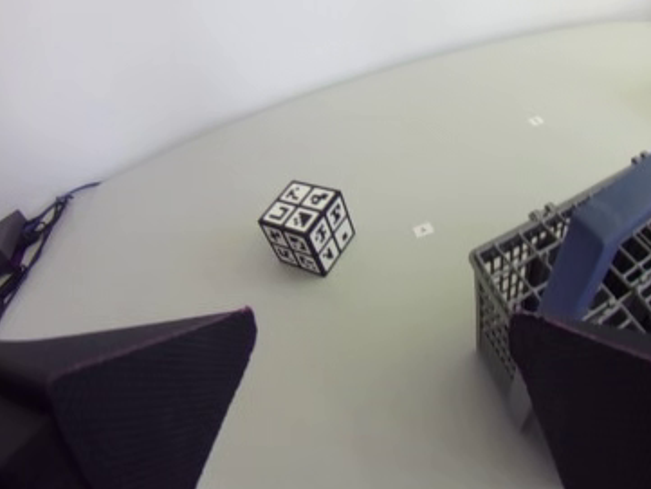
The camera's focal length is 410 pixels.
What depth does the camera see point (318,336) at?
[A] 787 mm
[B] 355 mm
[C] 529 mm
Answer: B
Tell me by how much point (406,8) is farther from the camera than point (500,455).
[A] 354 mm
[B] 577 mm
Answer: A
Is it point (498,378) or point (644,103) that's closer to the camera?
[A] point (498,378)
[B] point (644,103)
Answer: A
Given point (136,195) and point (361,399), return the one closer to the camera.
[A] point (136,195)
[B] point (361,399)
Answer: B
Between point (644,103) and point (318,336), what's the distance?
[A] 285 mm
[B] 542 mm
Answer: B
